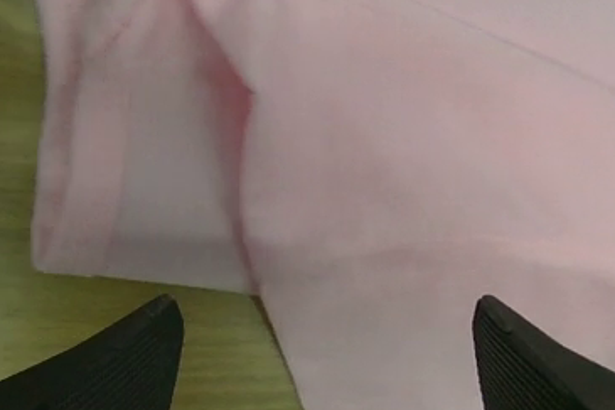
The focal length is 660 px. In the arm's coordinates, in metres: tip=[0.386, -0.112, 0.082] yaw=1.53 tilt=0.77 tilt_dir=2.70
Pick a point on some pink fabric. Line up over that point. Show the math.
Pink fabric: at (386, 68)
Spot straight below the gripper: (260, 253)
Error right in the image: about 0.041 m
Error up in the image: about 0.057 m
Image right, in the arm's axes = (cos(yaw), sin(yaw)) = (cos(1.53), sin(1.53)) = (0.041, 0.999)
Image up, in the arm's axes = (-sin(yaw), cos(yaw)) = (-0.999, 0.041)
Move = error right * image right + error up * image up = 0.041 * (0.041, 0.999) + 0.057 * (-0.999, 0.041) = (-0.055, 0.043) m
Target = tip + move = (0.386, -0.112) + (-0.055, 0.043) = (0.331, -0.069) m
Length of the move = sqrt((-0.055)^2 + 0.043^2) = 0.070 m
Lined up before moving (within 0.02 m)? 0.070 >= 0.02, so no
